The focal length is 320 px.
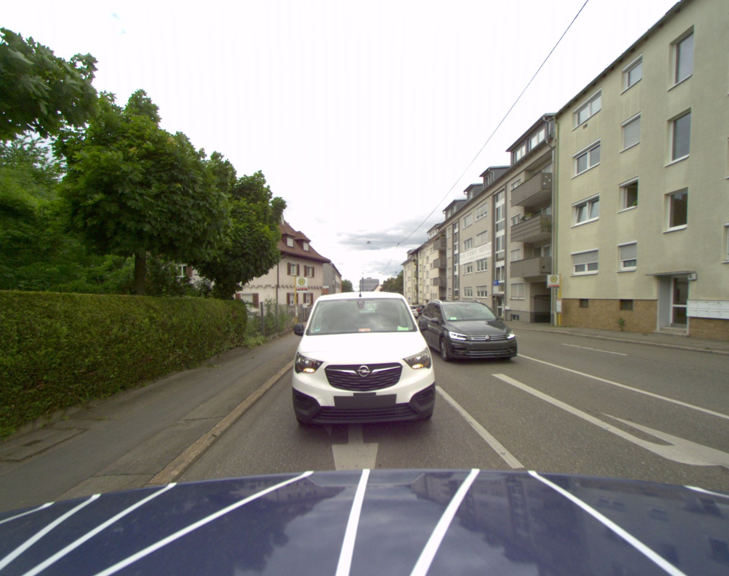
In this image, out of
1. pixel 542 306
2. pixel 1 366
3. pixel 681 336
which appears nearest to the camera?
pixel 1 366

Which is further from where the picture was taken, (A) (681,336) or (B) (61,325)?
(A) (681,336)

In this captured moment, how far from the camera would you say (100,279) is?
9.29 metres

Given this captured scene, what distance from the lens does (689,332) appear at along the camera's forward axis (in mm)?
12459

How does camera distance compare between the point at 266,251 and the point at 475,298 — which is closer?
the point at 266,251

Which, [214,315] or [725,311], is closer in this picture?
[214,315]

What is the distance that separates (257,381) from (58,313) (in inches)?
143

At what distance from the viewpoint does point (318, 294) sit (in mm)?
36841

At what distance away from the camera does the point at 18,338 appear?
11.5ft

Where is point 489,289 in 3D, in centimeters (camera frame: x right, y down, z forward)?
(1229, 23, 3186)

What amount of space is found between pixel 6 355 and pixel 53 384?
0.69 meters

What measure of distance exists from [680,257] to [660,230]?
1537 millimetres

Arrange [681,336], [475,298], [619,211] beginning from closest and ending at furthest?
[681,336] < [619,211] < [475,298]

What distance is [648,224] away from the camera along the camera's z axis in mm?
14440

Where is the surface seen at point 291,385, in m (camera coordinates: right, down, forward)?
(-0.86, 1.15, 3.72)

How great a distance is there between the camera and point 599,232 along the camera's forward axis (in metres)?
17.3

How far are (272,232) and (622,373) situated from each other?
34.8ft

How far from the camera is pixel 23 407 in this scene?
3.56 meters

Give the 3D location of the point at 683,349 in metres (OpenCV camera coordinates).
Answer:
(10.73, 2.08, 10.69)

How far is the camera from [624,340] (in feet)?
43.7

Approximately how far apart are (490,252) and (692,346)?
833 inches

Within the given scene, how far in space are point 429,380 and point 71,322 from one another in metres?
4.67

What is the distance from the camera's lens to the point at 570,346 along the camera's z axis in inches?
479
